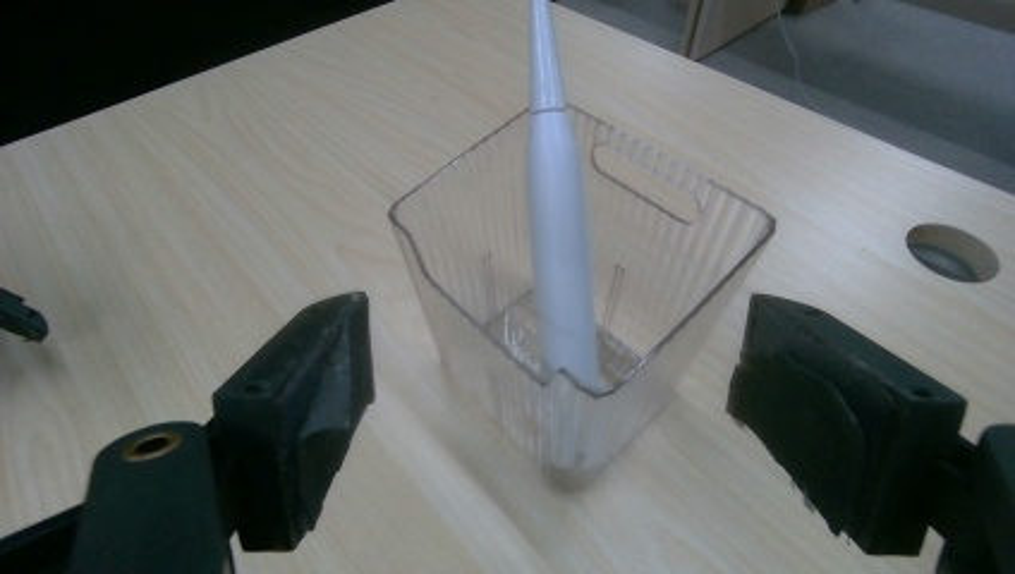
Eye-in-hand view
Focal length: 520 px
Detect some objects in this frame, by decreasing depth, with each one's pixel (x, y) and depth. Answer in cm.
clear plastic container: [669, 245], 21.4 cm
white electric toothbrush: [558, 230], 20.8 cm

